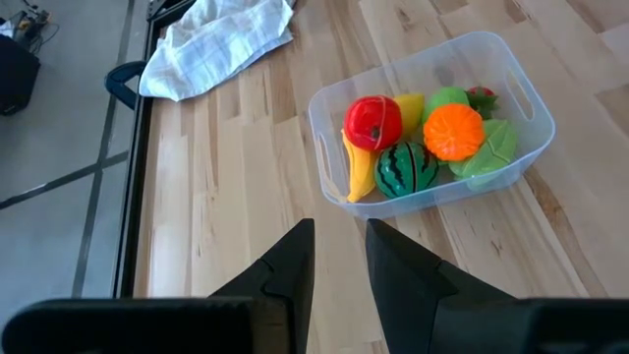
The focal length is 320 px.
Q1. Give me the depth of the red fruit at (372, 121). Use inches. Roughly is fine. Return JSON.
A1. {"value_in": 12}

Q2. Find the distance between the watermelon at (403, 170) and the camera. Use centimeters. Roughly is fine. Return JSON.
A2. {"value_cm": 31}

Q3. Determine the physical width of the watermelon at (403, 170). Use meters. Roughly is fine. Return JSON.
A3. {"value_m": 0.06}

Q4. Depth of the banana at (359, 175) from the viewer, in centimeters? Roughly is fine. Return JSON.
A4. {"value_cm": 34}

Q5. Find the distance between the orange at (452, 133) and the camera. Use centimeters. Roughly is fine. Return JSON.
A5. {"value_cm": 28}

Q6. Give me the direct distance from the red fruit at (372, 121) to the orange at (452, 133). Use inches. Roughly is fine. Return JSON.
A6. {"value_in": 3}

